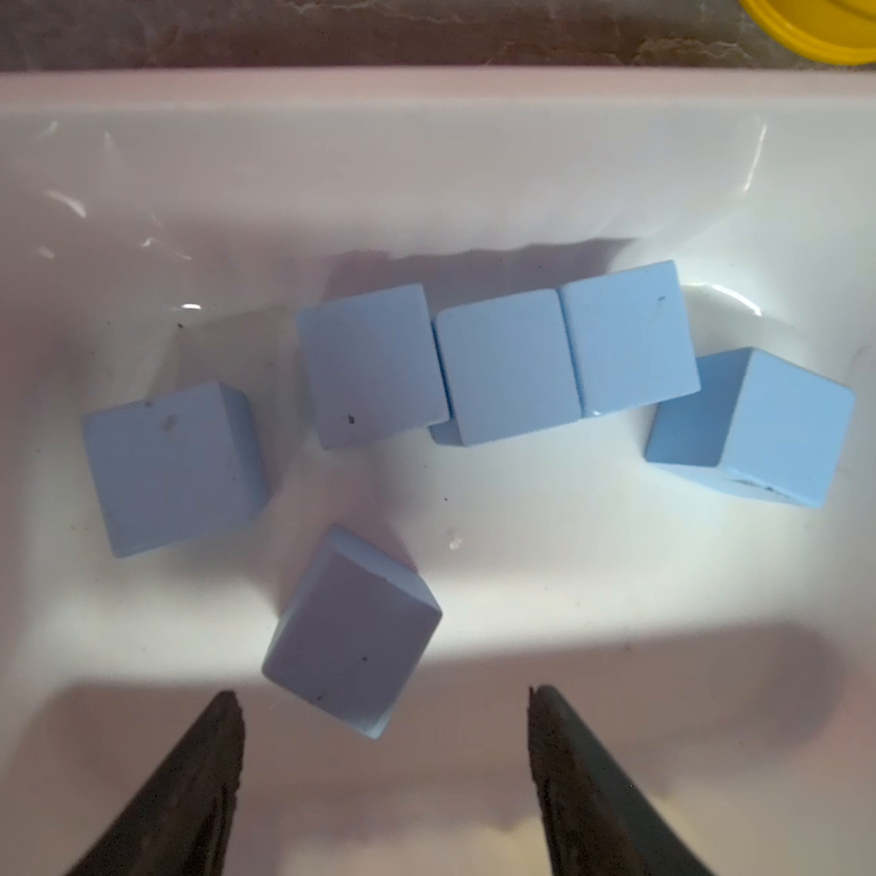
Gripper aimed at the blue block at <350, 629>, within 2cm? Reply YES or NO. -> YES
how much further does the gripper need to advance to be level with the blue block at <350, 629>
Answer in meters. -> Approximately 0.016m
